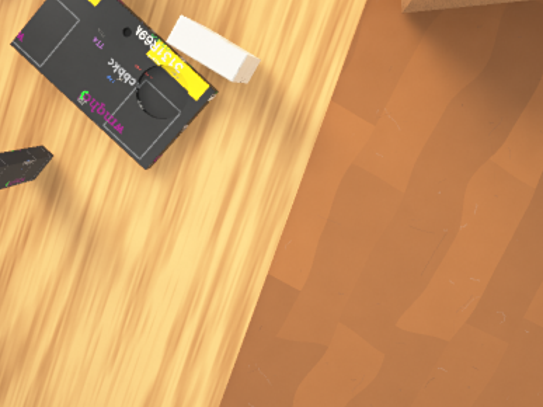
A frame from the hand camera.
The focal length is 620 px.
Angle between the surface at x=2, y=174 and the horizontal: 90 deg
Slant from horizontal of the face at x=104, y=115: 0 deg
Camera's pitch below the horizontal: 78 deg
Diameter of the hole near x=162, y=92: 1.3 inches
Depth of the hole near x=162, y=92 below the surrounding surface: 0.2 inches
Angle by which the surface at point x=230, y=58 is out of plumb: 90 deg
